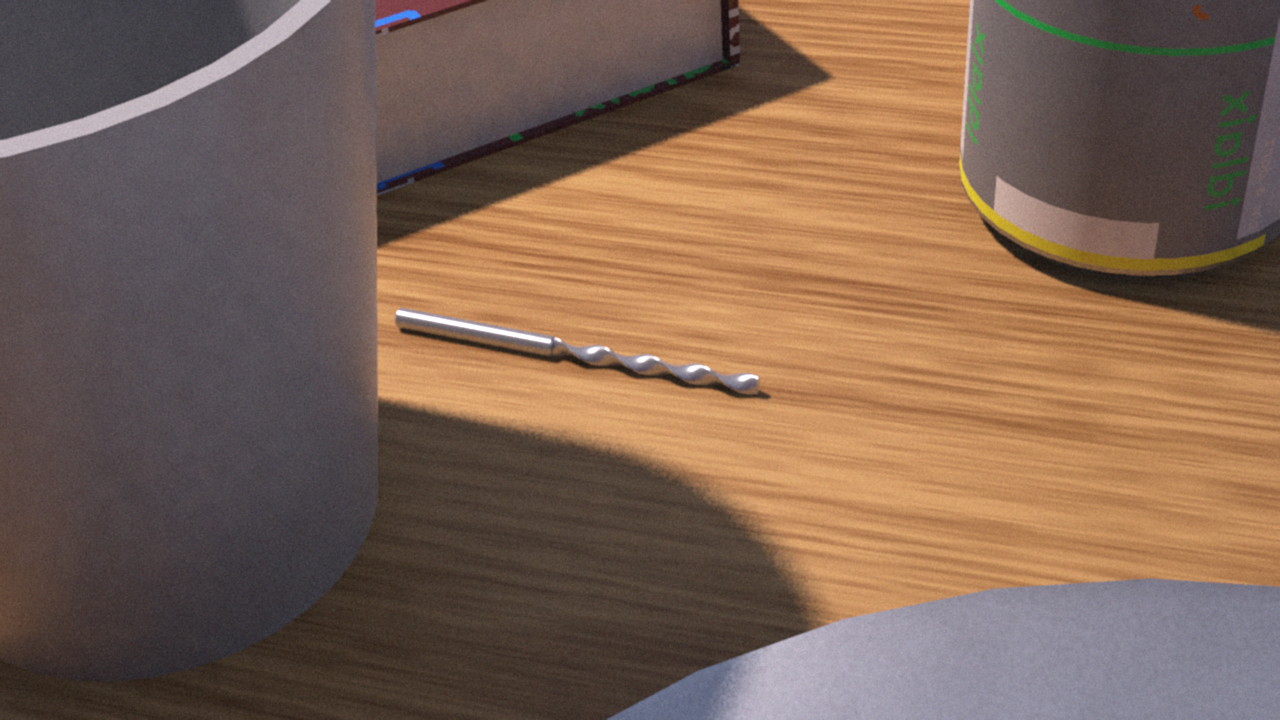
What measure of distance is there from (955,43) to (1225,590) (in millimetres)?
150

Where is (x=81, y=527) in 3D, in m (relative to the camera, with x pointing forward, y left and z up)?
(0.197, 0.062, -0.019)

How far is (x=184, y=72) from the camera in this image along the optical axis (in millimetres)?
237

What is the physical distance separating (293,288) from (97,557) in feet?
0.130

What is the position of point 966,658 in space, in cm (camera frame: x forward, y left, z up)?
(19.8, -3.6, -3.3)

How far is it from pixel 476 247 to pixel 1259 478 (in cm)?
12.4

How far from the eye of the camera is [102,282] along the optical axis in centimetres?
17.3

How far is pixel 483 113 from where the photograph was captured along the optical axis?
303mm

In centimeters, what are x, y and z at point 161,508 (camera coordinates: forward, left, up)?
(19.9, 5.4, -1.7)

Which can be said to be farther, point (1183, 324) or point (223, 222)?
point (1183, 324)

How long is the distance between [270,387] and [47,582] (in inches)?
1.42

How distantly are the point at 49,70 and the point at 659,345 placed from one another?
93mm

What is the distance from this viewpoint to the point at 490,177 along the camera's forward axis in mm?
301

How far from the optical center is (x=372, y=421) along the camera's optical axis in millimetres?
229

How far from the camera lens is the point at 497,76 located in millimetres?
301

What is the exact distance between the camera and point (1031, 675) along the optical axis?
19.6cm

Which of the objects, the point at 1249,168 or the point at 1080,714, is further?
the point at 1249,168

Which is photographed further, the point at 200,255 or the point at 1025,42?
the point at 1025,42

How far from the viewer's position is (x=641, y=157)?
0.303 m

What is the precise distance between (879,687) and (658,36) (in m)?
0.152

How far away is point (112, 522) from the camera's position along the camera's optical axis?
198 mm
